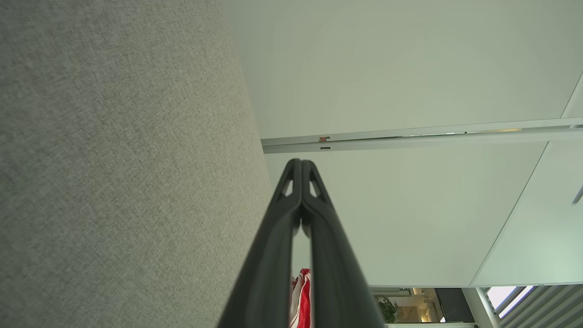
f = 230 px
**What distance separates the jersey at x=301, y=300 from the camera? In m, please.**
I'd say 0.499 m.

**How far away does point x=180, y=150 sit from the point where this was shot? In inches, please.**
I'd estimate 7.7 in.

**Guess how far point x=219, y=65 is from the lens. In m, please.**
0.277 m from the camera.

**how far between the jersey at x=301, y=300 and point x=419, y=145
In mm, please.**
It's about 572 mm.

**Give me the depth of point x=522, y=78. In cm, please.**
I'd estimate 54.5 cm.

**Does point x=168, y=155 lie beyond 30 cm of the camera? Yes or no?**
no

